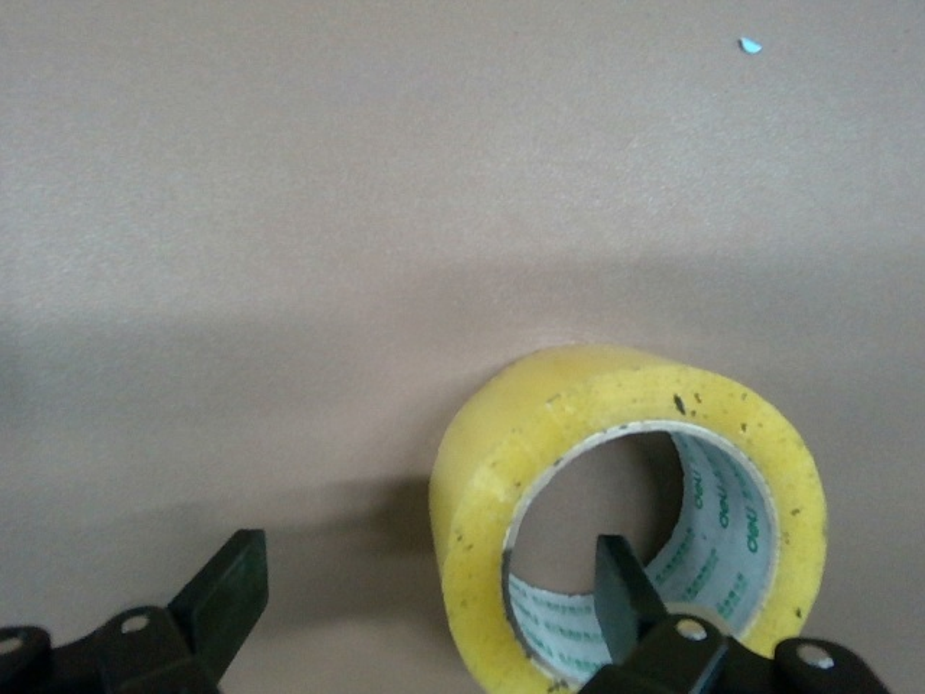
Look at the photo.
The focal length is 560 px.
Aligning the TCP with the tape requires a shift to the right.
